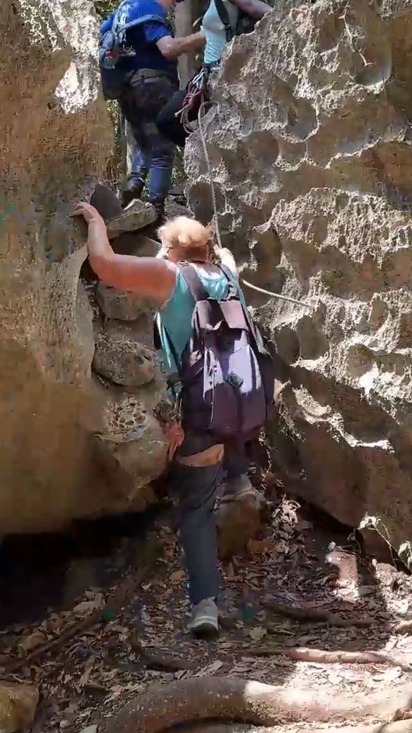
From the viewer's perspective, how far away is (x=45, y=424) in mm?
3784

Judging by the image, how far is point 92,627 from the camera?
156 inches

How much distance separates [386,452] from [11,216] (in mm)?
1980

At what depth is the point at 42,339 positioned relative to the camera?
140 inches

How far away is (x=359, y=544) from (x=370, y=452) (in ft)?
1.69

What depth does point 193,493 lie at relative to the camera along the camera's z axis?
372 centimetres

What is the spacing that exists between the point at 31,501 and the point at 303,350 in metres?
1.53

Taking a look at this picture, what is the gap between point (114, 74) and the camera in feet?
19.5

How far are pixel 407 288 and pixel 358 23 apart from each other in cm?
118

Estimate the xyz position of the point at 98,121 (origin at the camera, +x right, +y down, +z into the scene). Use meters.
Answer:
(-0.42, -0.95, 3.57)

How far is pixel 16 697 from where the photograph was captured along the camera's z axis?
338 cm

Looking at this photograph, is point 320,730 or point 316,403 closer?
point 320,730

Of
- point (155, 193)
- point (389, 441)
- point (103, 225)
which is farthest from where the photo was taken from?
point (155, 193)

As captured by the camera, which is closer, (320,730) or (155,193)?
(320,730)

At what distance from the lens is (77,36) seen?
351 cm

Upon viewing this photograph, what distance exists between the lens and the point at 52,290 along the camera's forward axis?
142 inches

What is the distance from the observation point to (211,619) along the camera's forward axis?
12.3 feet

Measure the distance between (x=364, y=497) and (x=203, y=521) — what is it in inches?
39.9

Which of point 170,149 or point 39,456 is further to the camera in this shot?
point 170,149

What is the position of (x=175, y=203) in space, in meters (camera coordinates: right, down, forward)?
(-0.22, -1.17, 6.66)

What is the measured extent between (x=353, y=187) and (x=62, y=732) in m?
2.57

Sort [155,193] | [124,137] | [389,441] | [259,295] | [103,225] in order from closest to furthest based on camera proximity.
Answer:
[103,225] < [389,441] < [259,295] < [155,193] < [124,137]

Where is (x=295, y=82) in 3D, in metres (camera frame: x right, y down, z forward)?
(0.43, -1.37, 4.48)
